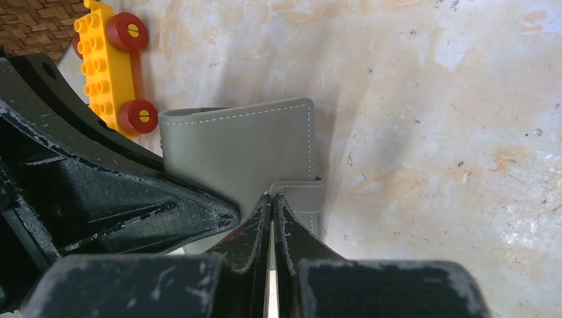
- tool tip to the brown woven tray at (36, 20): 25.8 centimeters
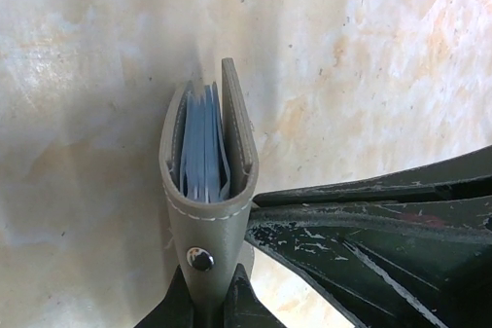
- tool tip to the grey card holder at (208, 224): 6.2 centimeters
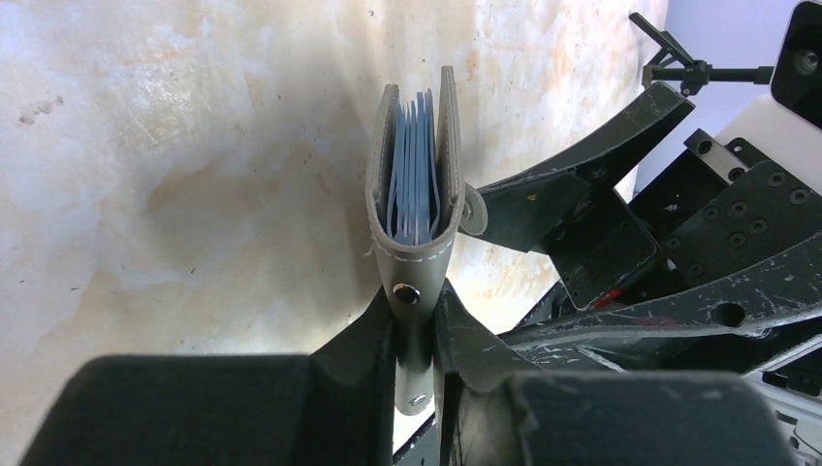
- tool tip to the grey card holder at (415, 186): 5.2 centimeters
